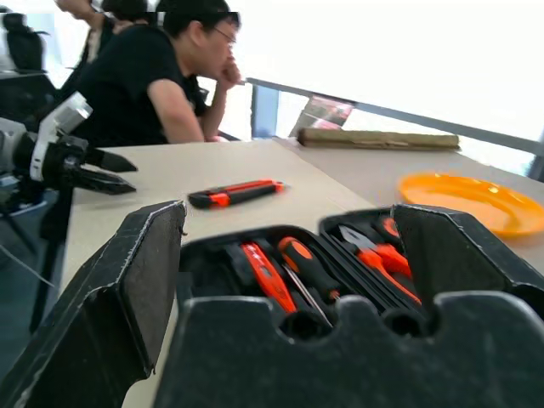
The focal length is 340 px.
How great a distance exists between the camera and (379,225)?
1.200 ft

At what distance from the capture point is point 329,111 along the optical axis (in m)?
1.114

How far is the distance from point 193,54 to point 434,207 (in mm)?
965

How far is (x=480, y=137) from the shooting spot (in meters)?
0.886

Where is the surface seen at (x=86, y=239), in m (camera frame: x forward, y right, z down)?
(0.353, -0.196, 0.042)

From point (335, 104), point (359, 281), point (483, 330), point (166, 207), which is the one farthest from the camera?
point (335, 104)

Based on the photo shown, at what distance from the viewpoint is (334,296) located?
269 mm

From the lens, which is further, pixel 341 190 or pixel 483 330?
pixel 341 190

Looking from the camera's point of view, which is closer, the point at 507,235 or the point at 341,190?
the point at 507,235

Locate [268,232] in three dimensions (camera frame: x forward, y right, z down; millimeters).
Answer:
(344, -2, 33)

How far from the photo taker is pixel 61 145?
0.407m

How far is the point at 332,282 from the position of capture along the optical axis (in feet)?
0.908

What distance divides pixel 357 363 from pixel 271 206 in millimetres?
418

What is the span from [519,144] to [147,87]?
0.922m

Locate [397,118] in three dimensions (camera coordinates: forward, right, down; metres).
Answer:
(1.058, 0.399, -0.256)

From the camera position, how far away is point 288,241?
330 mm

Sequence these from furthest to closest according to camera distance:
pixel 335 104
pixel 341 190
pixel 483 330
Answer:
pixel 335 104
pixel 341 190
pixel 483 330

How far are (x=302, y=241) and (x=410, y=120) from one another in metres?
0.841

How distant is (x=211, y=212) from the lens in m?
0.433

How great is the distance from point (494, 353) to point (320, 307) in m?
0.224

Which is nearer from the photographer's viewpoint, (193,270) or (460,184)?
(193,270)

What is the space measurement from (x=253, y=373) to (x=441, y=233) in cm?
5.7

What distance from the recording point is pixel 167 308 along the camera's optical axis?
3.22 inches
